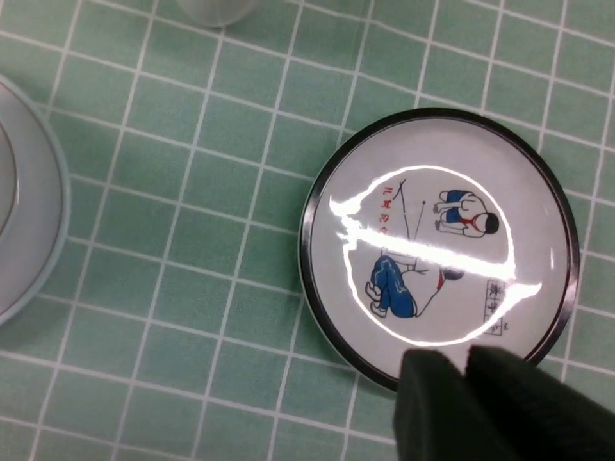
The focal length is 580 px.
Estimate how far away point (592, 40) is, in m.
0.432
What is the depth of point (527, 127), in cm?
41.9
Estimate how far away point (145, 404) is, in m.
0.369
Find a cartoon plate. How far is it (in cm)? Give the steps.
Pixel: (462, 161)
Opposite edges: (298, 268), (573, 220)
Size in the image = sqrt((573 - 298)^2 + (268 - 220)^2) = 279 px
Real size: about 19.2 cm
Depth = focal length * real size / size in the image = 580 * 19.2 / 279 = 39.9 cm
